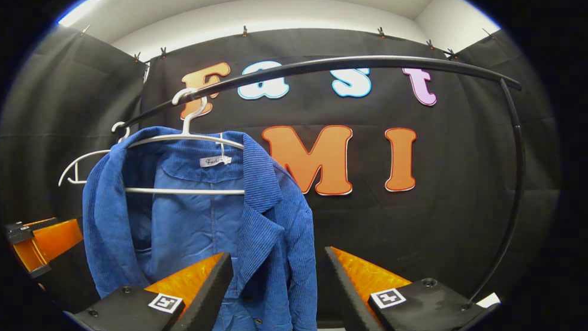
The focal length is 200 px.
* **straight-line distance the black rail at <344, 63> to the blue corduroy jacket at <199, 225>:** 0.357 m
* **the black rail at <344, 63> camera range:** 0.191 m
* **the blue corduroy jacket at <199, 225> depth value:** 0.295 m
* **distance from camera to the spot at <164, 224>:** 0.251 m
